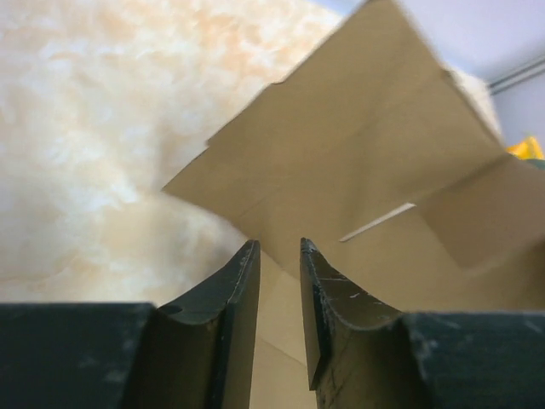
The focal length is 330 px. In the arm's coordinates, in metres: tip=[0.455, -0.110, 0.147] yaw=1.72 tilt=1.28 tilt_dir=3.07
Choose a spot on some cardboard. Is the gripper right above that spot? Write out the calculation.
Cardboard: pixel (370, 131)
Going straight down, the gripper lands at: (181, 277)
Error right in the image ≈ 0.051 m
Error up in the image ≈ 0.070 m
Image right, in the arm's axes = (cos(yaw), sin(yaw)) = (cos(1.72), sin(1.72)) = (-0.149, 0.989)
Image up, in the arm's axes = (-sin(yaw), cos(yaw)) = (-0.989, -0.149)
Move = error right · image right + error up · image up = 0.051 · (-0.149, 0.989) + 0.070 · (-0.989, -0.149) = (-0.077, 0.040) m
Goal = tip + move = (0.455, -0.110) + (-0.077, 0.040) = (0.378, -0.070) m
Distance to move = √((-0.077)² + 0.040²) = 0.087 m
Lined up (within 0.02 m)? 0.087 ≥ 0.02, so no
